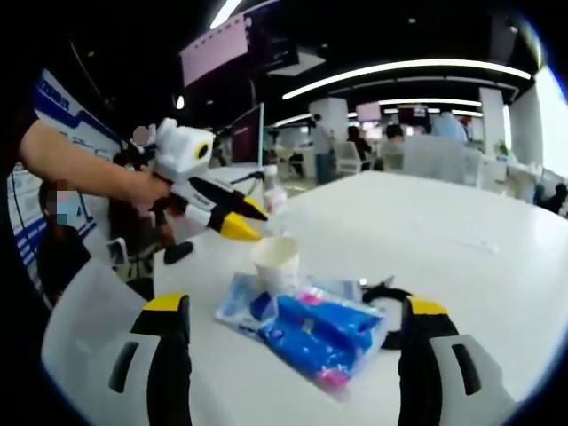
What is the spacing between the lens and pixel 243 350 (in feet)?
0.649

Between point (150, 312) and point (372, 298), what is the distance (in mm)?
263

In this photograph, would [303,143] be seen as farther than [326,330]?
Yes

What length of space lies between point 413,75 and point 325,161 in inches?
138.91

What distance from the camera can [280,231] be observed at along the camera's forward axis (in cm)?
48.8

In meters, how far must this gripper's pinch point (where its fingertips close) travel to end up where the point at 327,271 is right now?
0.217

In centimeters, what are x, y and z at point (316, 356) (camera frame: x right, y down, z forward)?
(2.5, 15.0, 15.9)

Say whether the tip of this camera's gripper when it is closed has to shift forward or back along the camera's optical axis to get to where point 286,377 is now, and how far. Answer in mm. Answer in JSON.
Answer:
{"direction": "forward", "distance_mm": 29}

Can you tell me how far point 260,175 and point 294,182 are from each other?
12.540 feet

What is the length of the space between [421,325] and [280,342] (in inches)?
7.09

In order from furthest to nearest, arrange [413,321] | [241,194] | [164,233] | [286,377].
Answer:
[164,233], [241,194], [286,377], [413,321]

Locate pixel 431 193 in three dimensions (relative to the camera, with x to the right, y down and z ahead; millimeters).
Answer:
(565, -94, 608)

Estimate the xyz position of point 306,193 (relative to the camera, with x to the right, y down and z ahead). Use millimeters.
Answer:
(60, -95, 801)

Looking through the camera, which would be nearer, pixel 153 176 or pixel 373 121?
pixel 153 176

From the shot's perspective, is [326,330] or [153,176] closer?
[326,330]

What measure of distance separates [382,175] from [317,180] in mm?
2965

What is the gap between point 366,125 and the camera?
3077 millimetres

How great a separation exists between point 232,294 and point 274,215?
0.740ft

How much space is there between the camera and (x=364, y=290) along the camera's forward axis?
25.5 cm

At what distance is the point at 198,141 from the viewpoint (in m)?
0.204

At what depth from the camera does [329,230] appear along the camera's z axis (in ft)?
1.569

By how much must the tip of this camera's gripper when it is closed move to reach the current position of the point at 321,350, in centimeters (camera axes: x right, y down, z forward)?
(2.0, 8.9, 3.6)

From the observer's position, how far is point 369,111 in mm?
2889

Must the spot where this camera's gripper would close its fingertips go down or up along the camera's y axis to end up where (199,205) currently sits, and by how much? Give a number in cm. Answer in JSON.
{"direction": "up", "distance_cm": 6.9}

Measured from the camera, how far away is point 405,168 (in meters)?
1.074

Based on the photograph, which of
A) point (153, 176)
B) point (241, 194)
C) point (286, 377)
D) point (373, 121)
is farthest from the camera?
point (373, 121)

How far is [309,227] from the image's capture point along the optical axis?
1.667 ft
